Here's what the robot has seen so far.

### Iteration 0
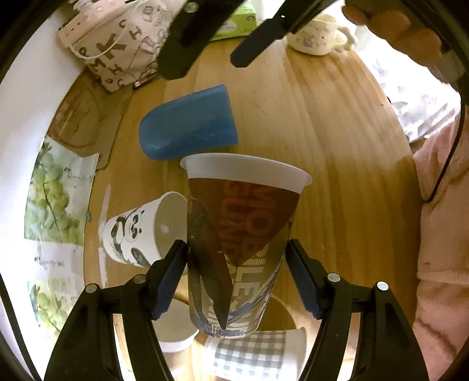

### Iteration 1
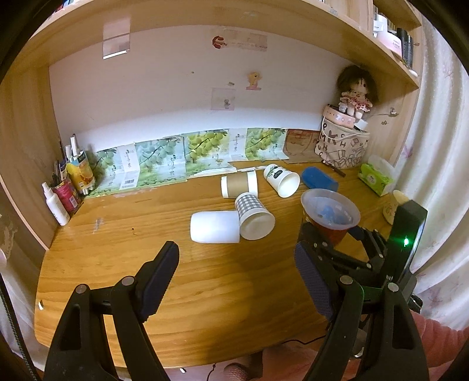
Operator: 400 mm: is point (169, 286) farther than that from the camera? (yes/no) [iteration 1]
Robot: No.
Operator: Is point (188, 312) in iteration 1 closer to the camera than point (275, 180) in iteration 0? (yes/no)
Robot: No.
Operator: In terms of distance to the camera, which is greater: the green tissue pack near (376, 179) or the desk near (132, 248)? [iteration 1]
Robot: The green tissue pack.
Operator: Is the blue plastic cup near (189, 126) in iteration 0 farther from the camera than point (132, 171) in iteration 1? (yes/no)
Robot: No.
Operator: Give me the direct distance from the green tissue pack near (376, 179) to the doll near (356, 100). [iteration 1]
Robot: 293 mm.
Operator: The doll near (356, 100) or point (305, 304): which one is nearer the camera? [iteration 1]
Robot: Point (305, 304).
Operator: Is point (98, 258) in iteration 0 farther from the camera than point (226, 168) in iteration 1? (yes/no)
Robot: No.
